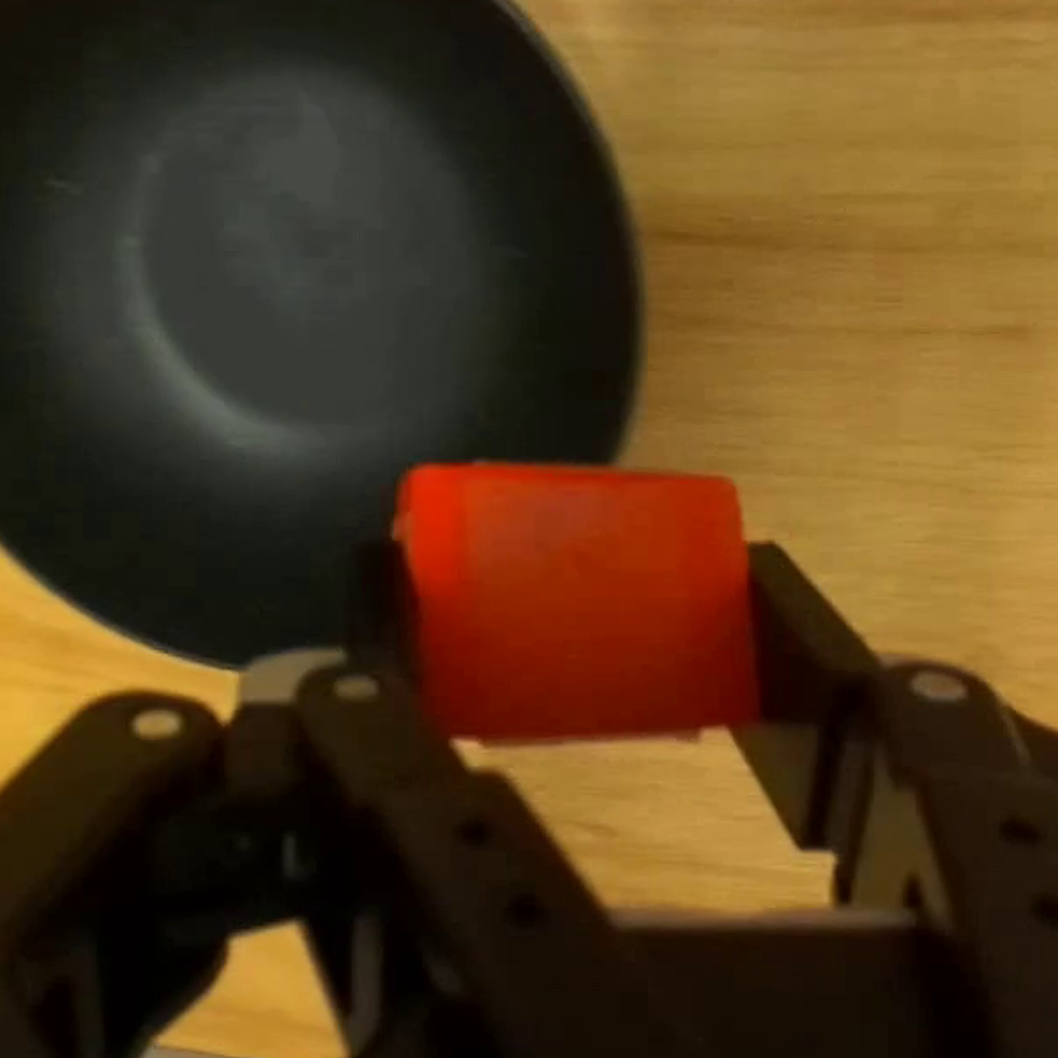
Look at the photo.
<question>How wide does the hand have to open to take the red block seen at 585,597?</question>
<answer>approximately 4.2 cm</answer>
